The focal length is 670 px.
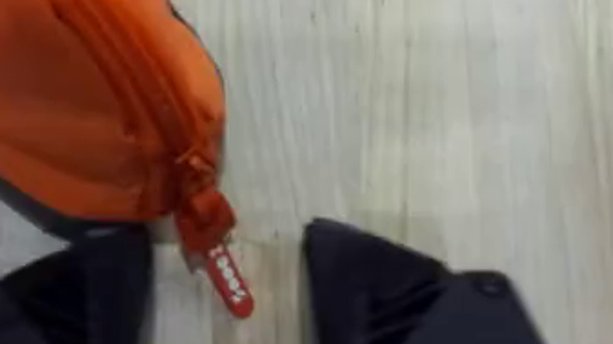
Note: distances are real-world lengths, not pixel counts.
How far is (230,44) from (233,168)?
0.151ft

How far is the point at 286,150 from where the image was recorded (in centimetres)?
23.0

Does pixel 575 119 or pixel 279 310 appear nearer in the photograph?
pixel 279 310

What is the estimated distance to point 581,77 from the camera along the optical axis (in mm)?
264

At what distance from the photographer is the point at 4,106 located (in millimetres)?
157

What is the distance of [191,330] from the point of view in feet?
0.68

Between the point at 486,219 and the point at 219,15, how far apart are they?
0.12 metres

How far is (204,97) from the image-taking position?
7.54 inches

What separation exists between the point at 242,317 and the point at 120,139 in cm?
8.3

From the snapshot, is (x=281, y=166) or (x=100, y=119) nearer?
(x=100, y=119)

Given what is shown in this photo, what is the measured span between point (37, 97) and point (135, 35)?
0.03 meters

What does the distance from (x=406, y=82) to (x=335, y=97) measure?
2.7 centimetres

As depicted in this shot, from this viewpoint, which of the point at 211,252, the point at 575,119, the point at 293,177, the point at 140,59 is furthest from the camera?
the point at 575,119

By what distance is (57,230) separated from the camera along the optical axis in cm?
20.4

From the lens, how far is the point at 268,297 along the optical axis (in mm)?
215

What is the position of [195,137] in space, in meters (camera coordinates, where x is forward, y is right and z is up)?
(0.164, -0.028, 0.009)

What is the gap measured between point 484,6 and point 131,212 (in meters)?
0.16

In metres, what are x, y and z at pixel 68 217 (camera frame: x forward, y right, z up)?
(0.182, -0.068, -0.013)

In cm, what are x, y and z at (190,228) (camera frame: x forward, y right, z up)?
(20.5, -3.7, -1.8)

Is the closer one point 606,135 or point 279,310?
point 279,310

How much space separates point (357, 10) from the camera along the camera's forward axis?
0.25m

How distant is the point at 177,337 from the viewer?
205 millimetres

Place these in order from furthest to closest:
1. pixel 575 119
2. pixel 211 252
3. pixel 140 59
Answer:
pixel 575 119, pixel 211 252, pixel 140 59
